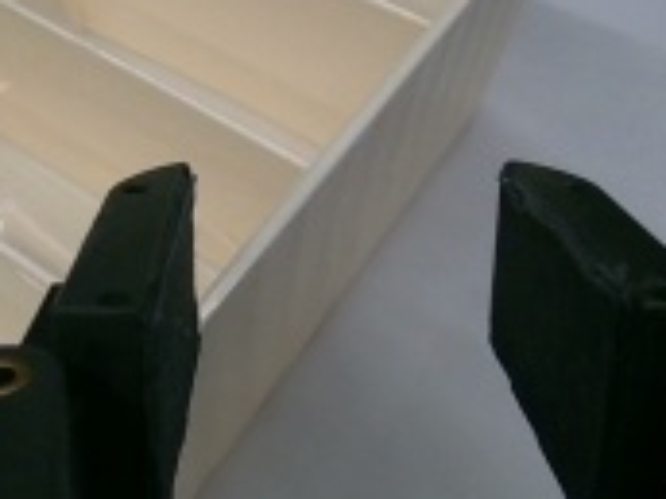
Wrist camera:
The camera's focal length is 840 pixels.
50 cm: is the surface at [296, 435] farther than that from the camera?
No.
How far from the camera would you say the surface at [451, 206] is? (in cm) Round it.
Roughly 25 cm.
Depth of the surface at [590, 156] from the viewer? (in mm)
Roughly 266 mm.
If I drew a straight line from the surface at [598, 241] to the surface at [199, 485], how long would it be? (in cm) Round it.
Roughly 13 cm.
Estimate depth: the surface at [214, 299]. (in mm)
Roughly 115 mm.
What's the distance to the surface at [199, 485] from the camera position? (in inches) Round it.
Roughly 7 in.
